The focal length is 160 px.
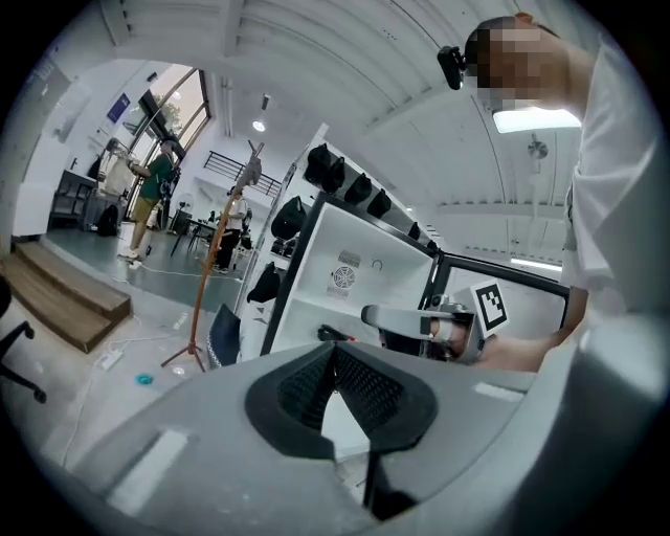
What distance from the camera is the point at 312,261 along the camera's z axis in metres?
0.56

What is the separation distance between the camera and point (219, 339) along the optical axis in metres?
0.41

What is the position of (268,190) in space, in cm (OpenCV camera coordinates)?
(-248.9, -293.6, 549.1)

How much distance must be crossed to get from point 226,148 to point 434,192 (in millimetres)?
7033

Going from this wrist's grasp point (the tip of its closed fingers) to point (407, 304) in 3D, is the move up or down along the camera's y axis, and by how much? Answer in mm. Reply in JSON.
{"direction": "down", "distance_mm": 73}

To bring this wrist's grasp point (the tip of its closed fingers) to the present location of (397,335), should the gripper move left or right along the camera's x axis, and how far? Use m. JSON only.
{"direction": "right", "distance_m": 0.076}

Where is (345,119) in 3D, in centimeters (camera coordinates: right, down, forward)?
(15.9, -183.2, 155.2)

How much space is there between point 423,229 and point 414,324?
1724mm

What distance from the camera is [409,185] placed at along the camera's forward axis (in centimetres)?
243.6

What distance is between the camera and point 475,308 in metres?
0.15

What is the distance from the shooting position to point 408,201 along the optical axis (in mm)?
2845

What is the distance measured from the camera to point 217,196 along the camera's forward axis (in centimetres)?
467.3

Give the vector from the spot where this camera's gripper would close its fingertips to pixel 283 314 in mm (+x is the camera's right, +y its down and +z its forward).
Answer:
(-123, 59, 237)

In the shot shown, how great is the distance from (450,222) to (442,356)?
346.9 cm

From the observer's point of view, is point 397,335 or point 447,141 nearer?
point 397,335

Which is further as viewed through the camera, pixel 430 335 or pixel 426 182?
pixel 426 182

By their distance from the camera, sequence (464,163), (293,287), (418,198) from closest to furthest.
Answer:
(293,287) → (464,163) → (418,198)

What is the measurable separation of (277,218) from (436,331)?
0.84 meters

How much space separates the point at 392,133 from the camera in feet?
5.05

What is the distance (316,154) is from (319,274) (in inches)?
28.94

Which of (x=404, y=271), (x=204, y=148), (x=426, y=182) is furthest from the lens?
(x=204, y=148)

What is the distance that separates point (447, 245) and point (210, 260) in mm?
4420

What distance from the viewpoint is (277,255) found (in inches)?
35.20

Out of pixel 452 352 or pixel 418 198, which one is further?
pixel 418 198

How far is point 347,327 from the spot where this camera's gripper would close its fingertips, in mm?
554

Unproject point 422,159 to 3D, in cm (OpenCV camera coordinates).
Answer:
(122.4, -146.7, 175.9)

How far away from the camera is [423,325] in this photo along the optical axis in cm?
16.3
